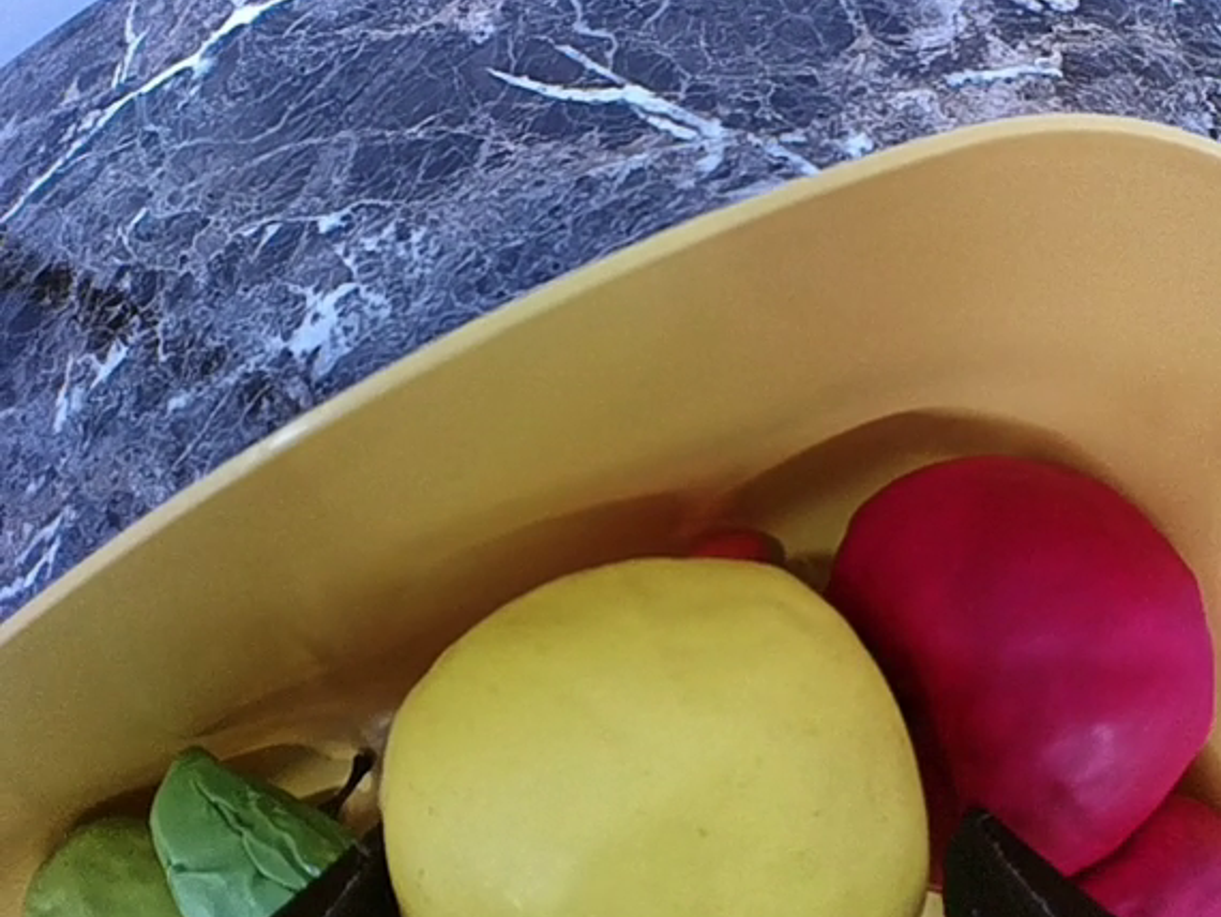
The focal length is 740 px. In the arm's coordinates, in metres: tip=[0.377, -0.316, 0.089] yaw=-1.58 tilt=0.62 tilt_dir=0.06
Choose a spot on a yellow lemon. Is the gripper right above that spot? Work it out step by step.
Yellow lemon: pixel (650, 780)
Spot straight below the gripper: (685, 861)
Error right in the picture: about -0.002 m
Error up in the picture: about 0.018 m
Picture right, in the arm's axes = (cos(yaw), sin(yaw)) = (cos(-1.58), sin(-1.58)) = (-0.009, -1.000)
Picture up, in the arm's axes = (-sin(yaw), cos(yaw)) = (1.000, -0.009)
Move = error right * picture right + error up * picture up = -0.002 * (-0.009, -1.000) + 0.018 * (1.000, -0.009) = (0.018, 0.002) m
Target = tip + move = (0.377, -0.316) + (0.018, 0.002) = (0.395, -0.314) m
Distance to move = sqrt(0.018^2 + 0.002^2) = 0.018 m
Lined up (within 0.02 m)? 0.018 < 0.02, so yes
